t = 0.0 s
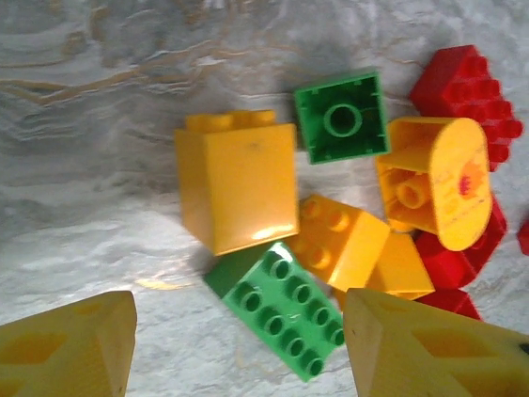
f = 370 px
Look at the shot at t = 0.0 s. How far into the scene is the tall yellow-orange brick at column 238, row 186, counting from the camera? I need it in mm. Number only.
114
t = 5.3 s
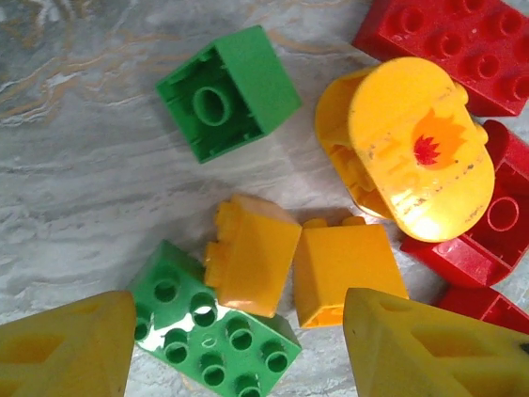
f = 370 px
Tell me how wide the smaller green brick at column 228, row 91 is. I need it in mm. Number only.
41
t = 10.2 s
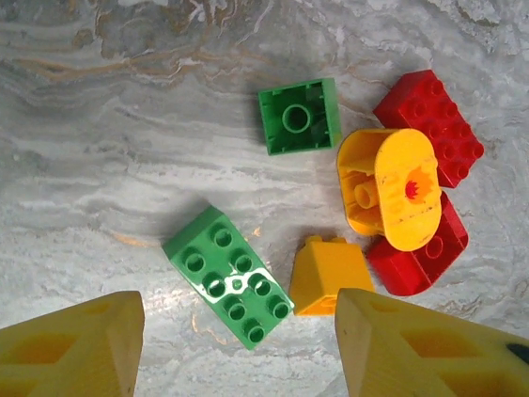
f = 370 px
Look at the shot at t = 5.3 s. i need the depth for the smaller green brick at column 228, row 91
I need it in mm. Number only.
114
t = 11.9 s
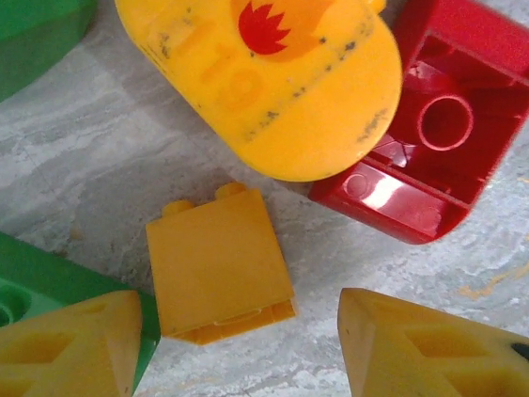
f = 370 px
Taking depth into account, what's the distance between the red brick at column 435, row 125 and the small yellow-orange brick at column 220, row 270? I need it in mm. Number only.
62
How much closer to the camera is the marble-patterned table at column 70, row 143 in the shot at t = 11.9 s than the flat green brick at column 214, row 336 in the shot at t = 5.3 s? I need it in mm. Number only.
24
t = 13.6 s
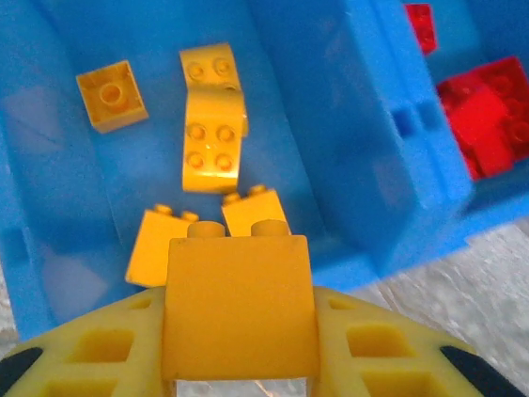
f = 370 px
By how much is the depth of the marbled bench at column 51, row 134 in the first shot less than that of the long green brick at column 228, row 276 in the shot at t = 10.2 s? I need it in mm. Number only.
49
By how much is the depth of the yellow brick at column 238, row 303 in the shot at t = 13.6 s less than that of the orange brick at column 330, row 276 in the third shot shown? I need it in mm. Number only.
107
